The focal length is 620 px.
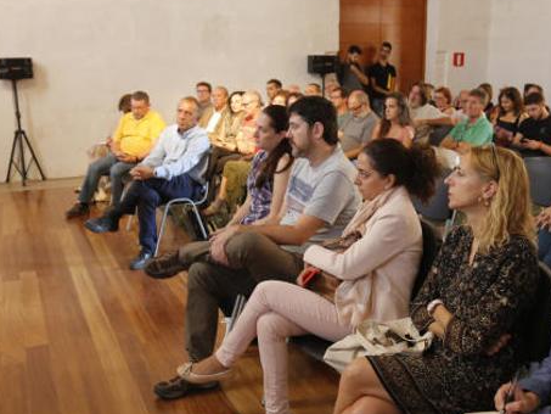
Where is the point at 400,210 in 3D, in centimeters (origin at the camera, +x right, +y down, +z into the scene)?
(45, 1, 224)

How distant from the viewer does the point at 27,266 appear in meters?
4.66

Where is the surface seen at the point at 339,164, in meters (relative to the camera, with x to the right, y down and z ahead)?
(0.30, -0.20, 2.95)

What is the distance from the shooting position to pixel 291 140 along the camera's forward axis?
10.3ft

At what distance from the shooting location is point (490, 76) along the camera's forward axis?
1070 centimetres

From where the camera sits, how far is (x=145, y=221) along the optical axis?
479 centimetres

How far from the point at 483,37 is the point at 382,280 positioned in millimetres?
9403

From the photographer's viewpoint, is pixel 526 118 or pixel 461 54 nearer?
pixel 526 118

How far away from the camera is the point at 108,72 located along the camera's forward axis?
827 centimetres

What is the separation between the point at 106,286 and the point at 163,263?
144 centimetres

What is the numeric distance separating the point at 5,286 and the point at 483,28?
29.4 feet

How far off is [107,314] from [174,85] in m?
5.44

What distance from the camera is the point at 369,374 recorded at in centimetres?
190

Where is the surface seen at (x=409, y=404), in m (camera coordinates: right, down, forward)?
(0.39, 0.58, 1.84)

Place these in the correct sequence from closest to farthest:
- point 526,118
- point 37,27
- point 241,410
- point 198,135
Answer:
point 241,410
point 198,135
point 526,118
point 37,27

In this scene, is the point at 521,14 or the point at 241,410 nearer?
the point at 241,410

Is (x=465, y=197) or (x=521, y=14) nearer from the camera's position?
(x=465, y=197)

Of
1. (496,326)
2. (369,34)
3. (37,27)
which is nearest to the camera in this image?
(496,326)

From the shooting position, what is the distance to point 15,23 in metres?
7.72

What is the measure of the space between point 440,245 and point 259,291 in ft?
2.36

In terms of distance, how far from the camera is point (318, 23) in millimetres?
9281

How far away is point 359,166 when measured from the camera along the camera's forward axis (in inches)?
92.6

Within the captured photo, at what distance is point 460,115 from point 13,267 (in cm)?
513
